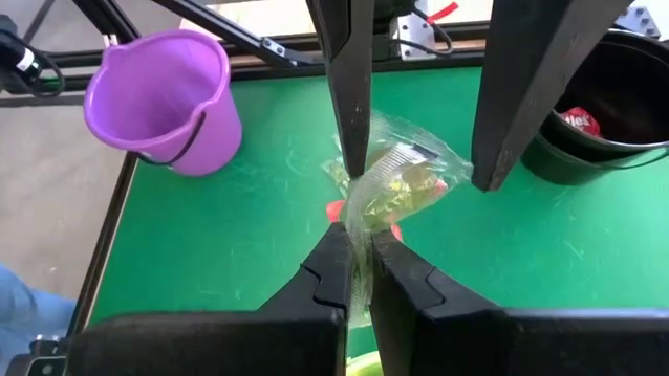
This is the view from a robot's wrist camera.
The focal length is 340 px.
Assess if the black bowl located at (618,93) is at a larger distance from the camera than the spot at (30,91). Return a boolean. false
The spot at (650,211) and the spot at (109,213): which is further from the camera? the spot at (109,213)
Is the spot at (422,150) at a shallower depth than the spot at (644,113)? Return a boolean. true
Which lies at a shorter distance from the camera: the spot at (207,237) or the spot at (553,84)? the spot at (553,84)
